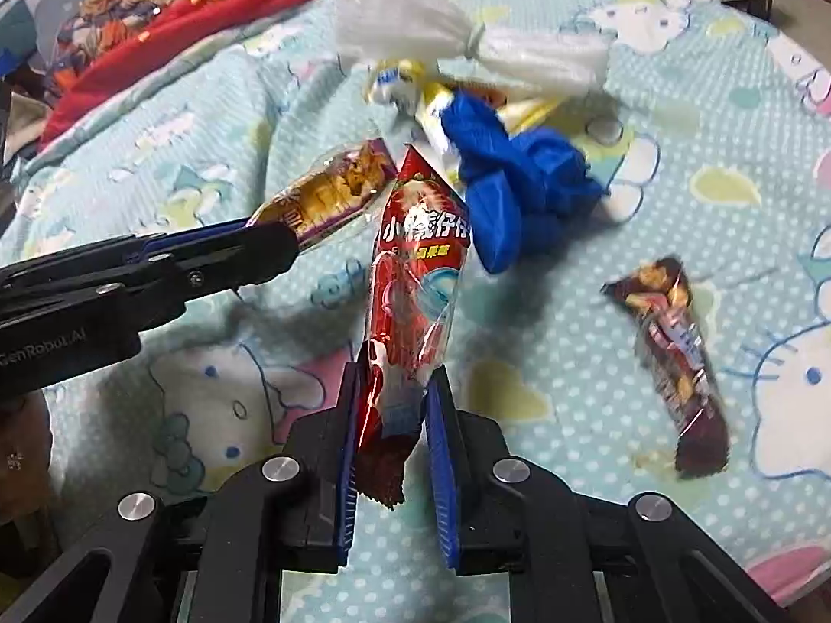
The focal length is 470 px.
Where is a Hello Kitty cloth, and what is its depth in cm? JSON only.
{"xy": [727, 147], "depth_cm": 17.6}
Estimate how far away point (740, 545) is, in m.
0.086
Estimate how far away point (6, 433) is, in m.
0.112
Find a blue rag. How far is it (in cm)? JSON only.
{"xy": [527, 184], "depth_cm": 15.9}
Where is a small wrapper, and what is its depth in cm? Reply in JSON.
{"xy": [655, 291], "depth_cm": 14.3}
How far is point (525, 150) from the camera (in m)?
0.176
